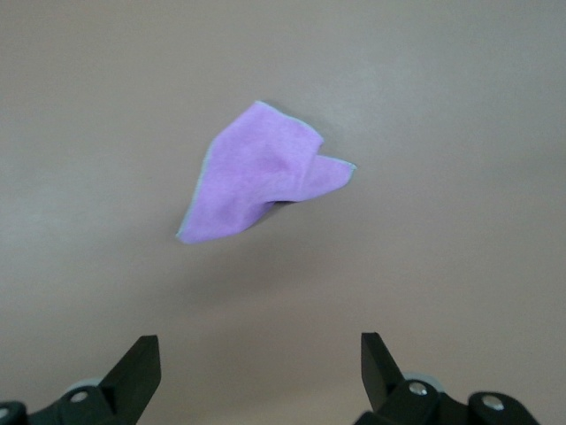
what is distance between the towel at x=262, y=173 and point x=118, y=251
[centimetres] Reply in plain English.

Around 24.8cm, point to point.

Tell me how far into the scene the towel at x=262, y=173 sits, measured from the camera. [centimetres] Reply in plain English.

48.4cm, roughly.

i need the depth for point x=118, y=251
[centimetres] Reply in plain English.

Depth: 51.1cm.

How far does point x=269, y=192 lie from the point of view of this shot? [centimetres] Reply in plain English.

It's roughly 48.8cm from the lens.

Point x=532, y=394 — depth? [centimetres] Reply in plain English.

Roughly 52.8cm from the viewpoint.

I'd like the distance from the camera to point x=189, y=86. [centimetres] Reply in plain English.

Roughly 47.1cm from the viewpoint.

